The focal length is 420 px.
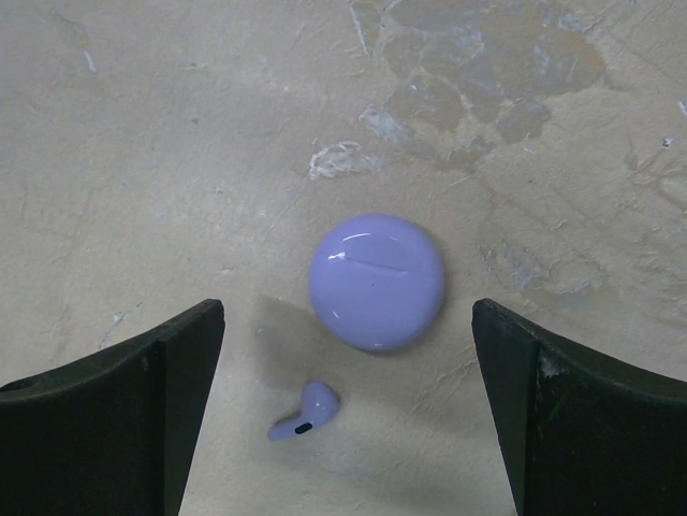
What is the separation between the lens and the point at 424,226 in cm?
16.4

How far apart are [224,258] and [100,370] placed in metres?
0.093

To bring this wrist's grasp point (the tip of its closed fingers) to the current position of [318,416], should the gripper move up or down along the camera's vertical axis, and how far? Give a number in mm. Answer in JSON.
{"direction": "down", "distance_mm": 42}

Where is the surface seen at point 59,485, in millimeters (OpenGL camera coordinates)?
(-48, -36, -68)

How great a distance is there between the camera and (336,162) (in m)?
0.167

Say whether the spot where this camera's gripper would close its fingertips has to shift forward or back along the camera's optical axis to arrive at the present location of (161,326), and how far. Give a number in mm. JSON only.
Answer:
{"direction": "back", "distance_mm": 35}

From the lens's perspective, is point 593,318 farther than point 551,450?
Yes

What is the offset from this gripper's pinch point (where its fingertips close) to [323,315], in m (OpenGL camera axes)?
(-0.009, -0.003, -0.004)

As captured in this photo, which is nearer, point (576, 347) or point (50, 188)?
point (576, 347)

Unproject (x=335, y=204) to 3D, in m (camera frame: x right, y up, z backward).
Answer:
(-0.006, 0.023, -0.167)

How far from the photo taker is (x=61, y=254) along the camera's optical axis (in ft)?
0.595

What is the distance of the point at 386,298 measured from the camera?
14.7 centimetres

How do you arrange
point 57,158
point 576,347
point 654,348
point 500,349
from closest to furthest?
point 576,347 < point 500,349 < point 654,348 < point 57,158

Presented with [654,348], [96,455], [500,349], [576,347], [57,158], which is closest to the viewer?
[96,455]

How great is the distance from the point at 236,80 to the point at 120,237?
3.22 inches

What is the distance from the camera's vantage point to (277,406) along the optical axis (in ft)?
0.570

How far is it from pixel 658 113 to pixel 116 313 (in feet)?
0.750

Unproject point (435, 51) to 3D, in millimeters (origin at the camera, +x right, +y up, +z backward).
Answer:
(32, 81, -161)

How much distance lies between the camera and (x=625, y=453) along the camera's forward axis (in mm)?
67

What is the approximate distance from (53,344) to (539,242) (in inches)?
8.23

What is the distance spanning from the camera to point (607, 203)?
0.156 meters

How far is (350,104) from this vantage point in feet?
0.541

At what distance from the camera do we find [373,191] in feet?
0.543

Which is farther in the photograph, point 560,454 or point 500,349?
point 500,349

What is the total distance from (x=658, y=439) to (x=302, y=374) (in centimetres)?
13.0

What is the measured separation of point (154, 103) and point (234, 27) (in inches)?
1.79

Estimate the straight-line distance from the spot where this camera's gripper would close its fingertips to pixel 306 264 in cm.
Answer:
3.0
